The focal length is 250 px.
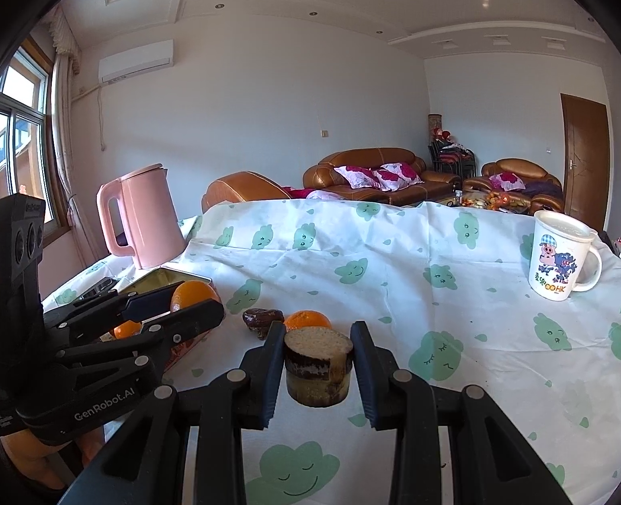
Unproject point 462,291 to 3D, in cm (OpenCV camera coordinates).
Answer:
(18.4, 4.5, 25.7)

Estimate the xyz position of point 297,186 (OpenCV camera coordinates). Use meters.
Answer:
(-0.159, -0.787, 2.857)

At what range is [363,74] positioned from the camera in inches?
112.87

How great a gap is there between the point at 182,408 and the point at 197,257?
0.42 meters

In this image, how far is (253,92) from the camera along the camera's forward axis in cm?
225.5

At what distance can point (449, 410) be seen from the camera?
57 millimetres

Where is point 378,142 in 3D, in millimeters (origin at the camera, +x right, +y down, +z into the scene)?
(985, -1634, 3306)

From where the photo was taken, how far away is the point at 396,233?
1.254 ft

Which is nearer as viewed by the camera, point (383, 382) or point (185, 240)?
point (383, 382)

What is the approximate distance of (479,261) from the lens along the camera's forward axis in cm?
31.1

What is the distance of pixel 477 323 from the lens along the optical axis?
20.3 cm

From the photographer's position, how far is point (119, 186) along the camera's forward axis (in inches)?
15.40

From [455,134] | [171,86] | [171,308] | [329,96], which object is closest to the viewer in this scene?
[171,308]

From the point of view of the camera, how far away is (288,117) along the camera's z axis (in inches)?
100.70

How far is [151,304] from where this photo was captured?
0.15 metres

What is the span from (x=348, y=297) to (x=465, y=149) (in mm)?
4345

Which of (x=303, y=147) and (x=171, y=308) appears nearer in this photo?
(x=171, y=308)

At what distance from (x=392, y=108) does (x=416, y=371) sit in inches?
161.81

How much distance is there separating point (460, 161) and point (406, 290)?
397.3 centimetres

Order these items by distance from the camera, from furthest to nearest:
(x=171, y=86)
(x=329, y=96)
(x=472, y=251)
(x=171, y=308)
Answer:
(x=329, y=96) > (x=171, y=86) > (x=472, y=251) > (x=171, y=308)

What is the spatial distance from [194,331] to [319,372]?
0.08 m

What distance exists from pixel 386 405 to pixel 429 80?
5289 millimetres

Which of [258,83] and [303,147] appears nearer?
[258,83]
